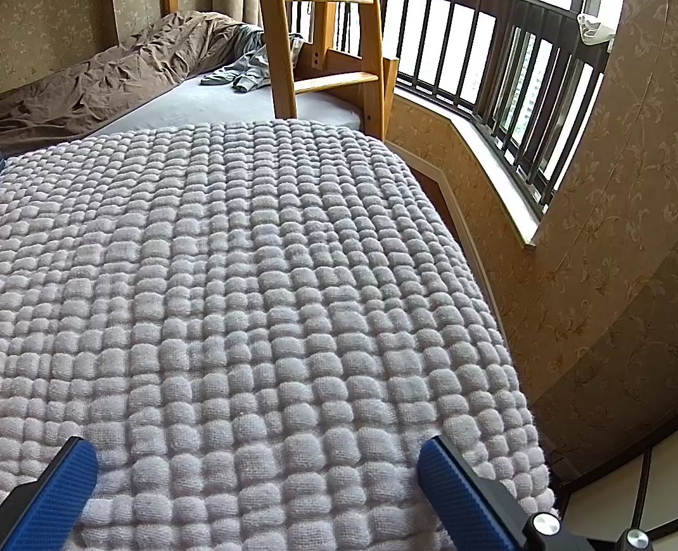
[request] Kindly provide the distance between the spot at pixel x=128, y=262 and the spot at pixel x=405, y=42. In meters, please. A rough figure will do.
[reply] Looks like 2.04 m.
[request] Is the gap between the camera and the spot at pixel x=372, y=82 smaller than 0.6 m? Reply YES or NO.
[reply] NO.
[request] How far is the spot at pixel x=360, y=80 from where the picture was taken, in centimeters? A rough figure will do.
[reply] It's roughly 116 cm from the lens.
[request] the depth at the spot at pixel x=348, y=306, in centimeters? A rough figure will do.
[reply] Close to 13 cm.
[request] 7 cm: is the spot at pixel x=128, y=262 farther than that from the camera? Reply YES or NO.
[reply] YES.
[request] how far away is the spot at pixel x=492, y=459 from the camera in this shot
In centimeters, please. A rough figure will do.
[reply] Depth: 10 cm.
